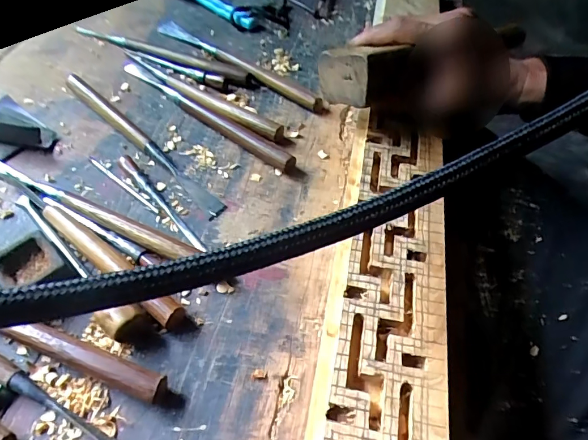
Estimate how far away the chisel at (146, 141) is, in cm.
42.9
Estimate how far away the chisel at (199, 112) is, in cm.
45.3
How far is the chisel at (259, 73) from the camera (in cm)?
51.1
